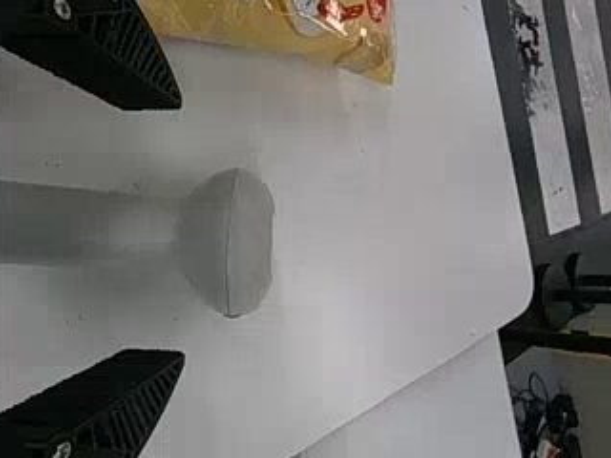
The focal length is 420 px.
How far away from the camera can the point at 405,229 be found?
327mm

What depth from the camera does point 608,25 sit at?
282.6cm

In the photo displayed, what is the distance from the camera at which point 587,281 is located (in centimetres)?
212.1

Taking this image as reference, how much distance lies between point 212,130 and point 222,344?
0.122 m

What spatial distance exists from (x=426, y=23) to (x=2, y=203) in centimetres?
35.6

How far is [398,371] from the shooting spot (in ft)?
1.015

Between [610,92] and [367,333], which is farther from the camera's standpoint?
[610,92]

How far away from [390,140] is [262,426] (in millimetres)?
224

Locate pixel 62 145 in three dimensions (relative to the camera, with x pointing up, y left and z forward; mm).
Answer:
(39, 114, 203)

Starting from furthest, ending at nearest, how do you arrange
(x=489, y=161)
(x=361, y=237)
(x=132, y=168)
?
(x=489, y=161), (x=361, y=237), (x=132, y=168)

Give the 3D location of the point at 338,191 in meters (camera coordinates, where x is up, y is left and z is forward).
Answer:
(0.026, -0.024, 0.293)

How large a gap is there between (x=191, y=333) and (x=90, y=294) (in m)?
0.053

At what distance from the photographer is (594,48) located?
263.3cm

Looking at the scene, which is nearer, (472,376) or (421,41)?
(421,41)

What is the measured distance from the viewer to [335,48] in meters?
0.241

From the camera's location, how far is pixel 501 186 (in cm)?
41.3

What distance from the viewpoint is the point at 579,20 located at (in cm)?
253.2

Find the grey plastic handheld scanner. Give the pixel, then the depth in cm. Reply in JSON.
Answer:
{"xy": [230, 245], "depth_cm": 16.4}
